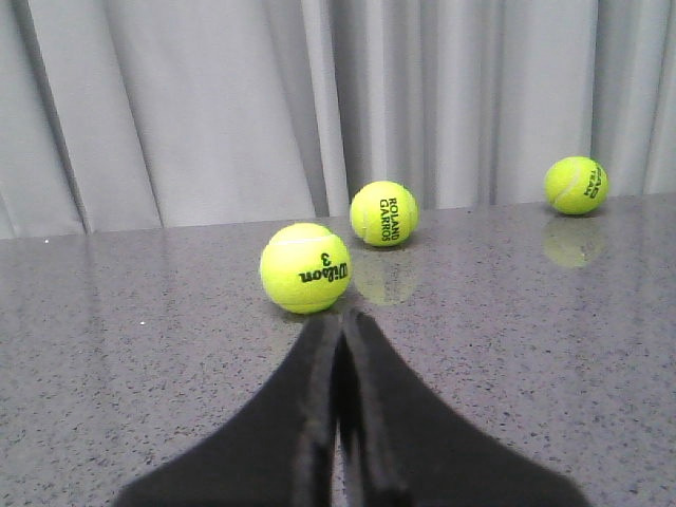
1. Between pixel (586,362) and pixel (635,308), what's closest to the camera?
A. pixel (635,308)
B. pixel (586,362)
B
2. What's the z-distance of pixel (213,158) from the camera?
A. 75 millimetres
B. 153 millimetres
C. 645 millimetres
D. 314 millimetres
C
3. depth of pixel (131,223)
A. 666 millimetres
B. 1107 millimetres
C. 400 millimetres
A
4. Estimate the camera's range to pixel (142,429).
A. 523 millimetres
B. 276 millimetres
B
